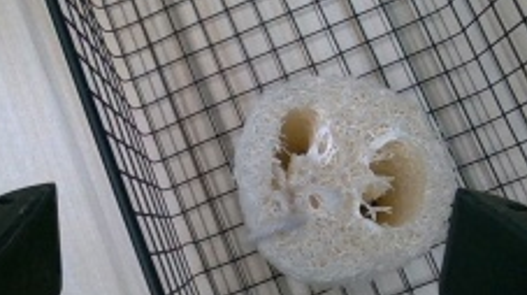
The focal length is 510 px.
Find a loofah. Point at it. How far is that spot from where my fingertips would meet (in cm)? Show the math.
Where the fingertips would meet: at (241, 203), depth ≈ 11.2 cm
Loofah: at (342, 180), depth ≈ 13.9 cm
Ahead = object depth − fingertip depth = 13.9 − 11.2 = 2.7 cm
Right of the fingertips ≈ 3.0 cm
Down from the fingertips ≈ -0.5 cm
Distance = √(ahead² + right² + down²) = √(2.7² + 3.0² + (-0.5)²) = 4.1 cm
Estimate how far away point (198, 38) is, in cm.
23.2
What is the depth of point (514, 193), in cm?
21.0
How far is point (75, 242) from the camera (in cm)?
22.8
